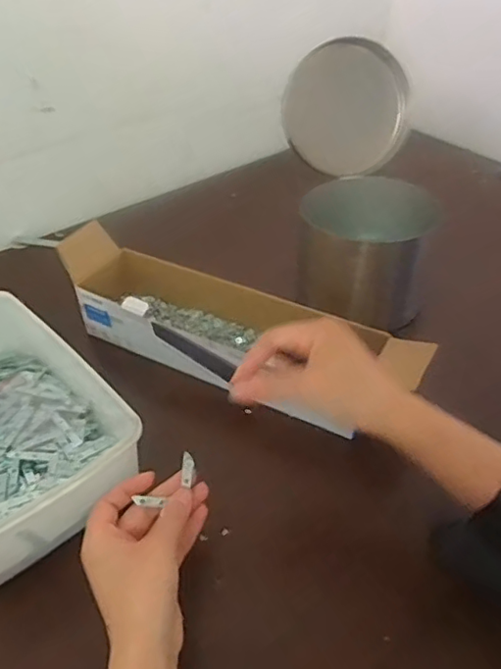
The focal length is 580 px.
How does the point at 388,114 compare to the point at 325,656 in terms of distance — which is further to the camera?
the point at 388,114

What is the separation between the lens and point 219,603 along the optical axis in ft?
1.422

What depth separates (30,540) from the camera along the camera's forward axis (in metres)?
0.440

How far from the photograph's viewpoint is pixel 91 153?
2.824ft

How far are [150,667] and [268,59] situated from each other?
89.8cm

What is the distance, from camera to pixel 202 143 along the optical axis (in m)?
0.965

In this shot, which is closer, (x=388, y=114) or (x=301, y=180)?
(x=388, y=114)

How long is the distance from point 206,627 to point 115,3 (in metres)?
0.767

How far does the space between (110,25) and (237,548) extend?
0.704 metres

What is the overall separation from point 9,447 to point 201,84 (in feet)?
2.141

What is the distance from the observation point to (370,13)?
3.448ft

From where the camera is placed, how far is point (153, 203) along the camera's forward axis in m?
0.905

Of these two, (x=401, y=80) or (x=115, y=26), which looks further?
(x=115, y=26)

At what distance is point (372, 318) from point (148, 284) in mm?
269

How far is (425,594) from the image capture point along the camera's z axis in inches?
16.66

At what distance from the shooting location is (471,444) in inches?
15.45

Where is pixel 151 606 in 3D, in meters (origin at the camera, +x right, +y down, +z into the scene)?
(-0.062, 0.169, 0.361)

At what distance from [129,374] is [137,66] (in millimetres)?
475

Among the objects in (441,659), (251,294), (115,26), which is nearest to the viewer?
(441,659)

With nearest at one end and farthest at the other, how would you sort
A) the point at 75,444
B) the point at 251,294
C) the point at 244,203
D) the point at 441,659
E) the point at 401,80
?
the point at 441,659, the point at 75,444, the point at 251,294, the point at 401,80, the point at 244,203

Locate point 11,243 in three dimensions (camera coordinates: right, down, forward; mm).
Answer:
(-347, -131, 851)

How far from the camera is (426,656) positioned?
1.311 feet

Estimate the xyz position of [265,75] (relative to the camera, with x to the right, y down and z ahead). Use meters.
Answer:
(0.025, -0.427, 0.968)
